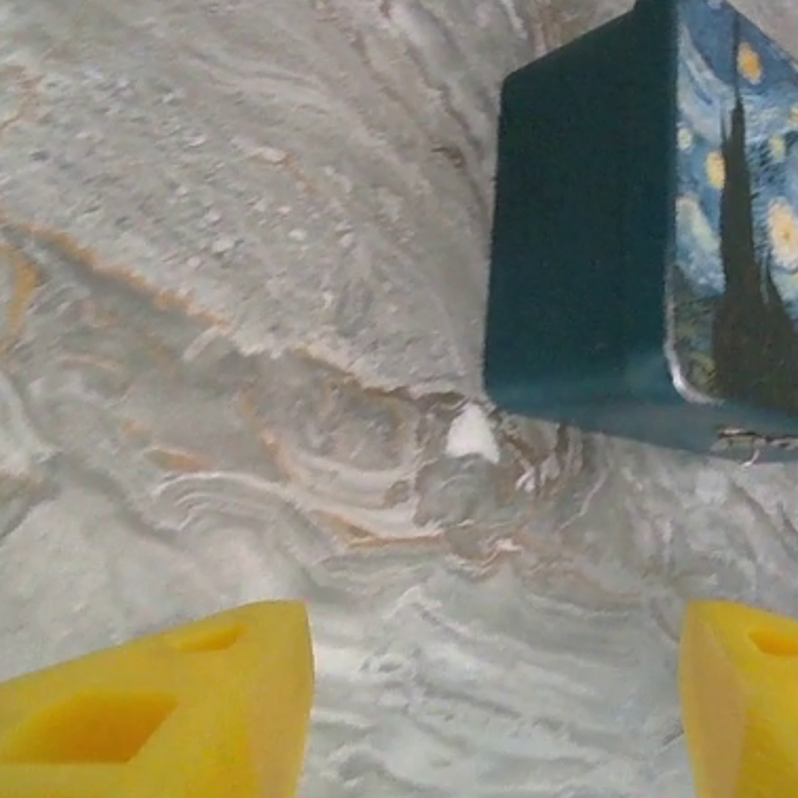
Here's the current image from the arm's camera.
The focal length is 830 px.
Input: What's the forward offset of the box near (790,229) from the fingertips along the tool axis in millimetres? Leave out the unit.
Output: 184
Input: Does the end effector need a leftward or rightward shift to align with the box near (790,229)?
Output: right
